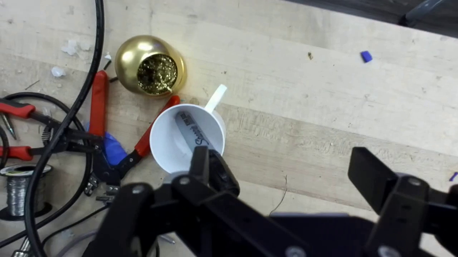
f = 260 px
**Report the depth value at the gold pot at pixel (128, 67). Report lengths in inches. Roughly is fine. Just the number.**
10

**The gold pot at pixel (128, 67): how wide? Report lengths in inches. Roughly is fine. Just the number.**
3

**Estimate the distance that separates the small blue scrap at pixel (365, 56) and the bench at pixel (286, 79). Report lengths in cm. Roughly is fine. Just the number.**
10

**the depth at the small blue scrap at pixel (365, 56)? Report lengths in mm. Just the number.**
313

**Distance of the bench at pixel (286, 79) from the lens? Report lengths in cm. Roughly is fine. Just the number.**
32

